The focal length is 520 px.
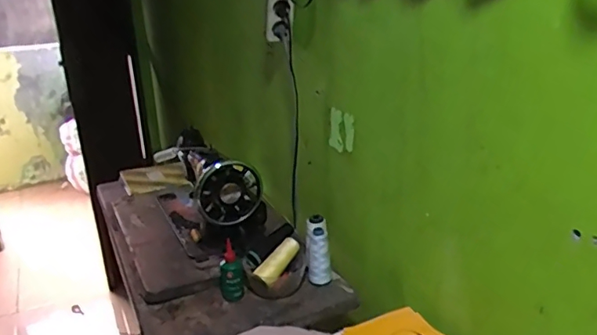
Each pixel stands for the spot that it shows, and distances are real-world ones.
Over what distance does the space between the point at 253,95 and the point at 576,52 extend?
3.075 feet

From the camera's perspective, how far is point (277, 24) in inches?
40.83

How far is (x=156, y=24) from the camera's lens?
83.69 inches

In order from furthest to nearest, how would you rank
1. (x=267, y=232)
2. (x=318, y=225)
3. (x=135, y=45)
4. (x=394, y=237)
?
(x=135, y=45)
(x=267, y=232)
(x=318, y=225)
(x=394, y=237)

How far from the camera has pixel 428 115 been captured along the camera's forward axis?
2.552ft

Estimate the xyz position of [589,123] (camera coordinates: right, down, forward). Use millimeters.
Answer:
(303, -46, 538)

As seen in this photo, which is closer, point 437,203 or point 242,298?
point 437,203

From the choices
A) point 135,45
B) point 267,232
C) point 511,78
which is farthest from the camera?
point 135,45

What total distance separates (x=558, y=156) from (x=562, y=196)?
4.6 centimetres

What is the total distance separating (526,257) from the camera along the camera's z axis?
645 millimetres

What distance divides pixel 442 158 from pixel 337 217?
367mm

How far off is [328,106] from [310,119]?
12.2 centimetres

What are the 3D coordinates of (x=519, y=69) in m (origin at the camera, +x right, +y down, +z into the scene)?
(0.255, -0.114, 0.599)

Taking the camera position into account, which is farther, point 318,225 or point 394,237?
point 318,225

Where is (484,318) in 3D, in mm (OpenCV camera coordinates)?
(265, 215, 737)

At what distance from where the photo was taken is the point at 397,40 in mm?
792

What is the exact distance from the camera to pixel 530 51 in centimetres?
57.8

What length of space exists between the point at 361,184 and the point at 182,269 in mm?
406

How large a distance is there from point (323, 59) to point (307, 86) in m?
0.078

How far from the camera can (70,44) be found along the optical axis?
61.77 inches

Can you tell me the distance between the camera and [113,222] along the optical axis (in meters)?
1.262

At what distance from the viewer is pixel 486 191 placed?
0.683 m

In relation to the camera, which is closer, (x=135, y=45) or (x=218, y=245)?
(x=218, y=245)
